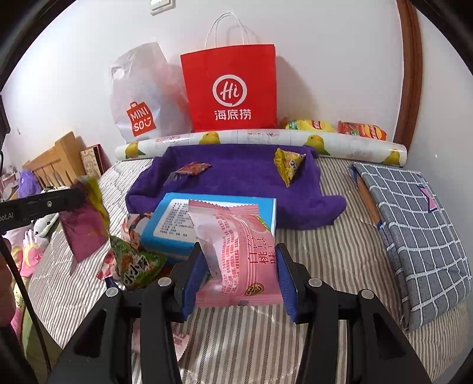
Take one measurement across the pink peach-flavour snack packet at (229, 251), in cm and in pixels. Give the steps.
Actual size: about 4.1 cm
Edges: (204, 254), (274, 248)
Size in pixels = sqrt((274 - 204)^2 + (254 - 248)^2) = 70 px
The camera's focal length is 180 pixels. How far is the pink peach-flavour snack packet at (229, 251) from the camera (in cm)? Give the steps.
Distance from the camera = focal length * actual size / size in pixels = 180 * 4.1 / 70 = 10.5 cm
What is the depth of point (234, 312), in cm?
17.5
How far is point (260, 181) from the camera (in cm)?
34.7
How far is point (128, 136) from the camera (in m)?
0.46
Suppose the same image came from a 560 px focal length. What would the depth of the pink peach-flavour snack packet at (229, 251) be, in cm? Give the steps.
Distance from the camera = focal length * actual size / size in pixels = 560 * 4.1 / 70 = 32.8 cm
